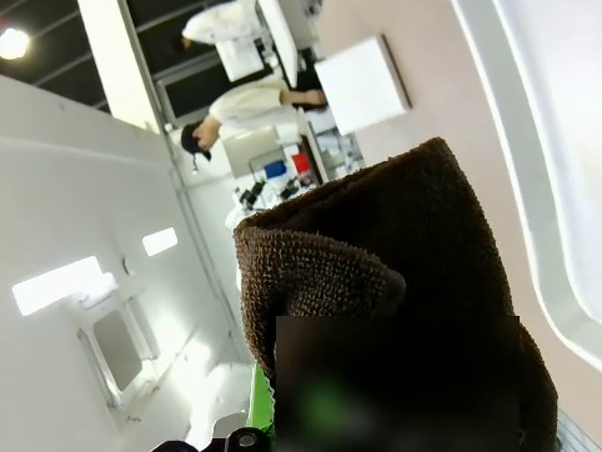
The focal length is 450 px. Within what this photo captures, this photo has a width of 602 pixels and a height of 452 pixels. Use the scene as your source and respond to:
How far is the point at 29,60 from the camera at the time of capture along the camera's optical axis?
5203 millimetres

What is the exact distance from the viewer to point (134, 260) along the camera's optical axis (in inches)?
159.55

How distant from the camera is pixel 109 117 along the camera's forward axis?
4533 millimetres

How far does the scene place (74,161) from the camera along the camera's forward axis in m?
3.427

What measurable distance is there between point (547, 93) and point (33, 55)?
21.906ft

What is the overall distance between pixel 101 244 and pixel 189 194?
116.00 inches

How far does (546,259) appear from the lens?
1.014ft

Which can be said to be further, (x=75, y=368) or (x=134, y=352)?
(x=134, y=352)

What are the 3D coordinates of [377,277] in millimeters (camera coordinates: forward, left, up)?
(115, -20, -13)

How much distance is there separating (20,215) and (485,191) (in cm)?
283.1

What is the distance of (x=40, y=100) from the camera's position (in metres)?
3.075

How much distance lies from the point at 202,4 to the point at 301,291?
671.4 centimetres

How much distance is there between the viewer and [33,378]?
6.863 ft

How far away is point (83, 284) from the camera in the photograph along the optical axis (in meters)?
3.003

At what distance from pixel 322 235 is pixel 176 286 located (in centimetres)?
500.2

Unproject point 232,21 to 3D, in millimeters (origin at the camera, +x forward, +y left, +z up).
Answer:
(4409, 686, 2149)

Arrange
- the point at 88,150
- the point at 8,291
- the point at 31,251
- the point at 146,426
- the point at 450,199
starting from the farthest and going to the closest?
the point at 88,150 > the point at 146,426 > the point at 31,251 > the point at 8,291 > the point at 450,199

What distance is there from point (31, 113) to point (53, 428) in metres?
2.248

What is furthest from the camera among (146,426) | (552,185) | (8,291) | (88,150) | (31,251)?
(88,150)

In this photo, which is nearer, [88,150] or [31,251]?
[31,251]

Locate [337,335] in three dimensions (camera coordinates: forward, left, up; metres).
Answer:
(0.106, -0.009, -0.026)

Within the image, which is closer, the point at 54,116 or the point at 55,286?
the point at 55,286

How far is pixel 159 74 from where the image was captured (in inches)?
240.16
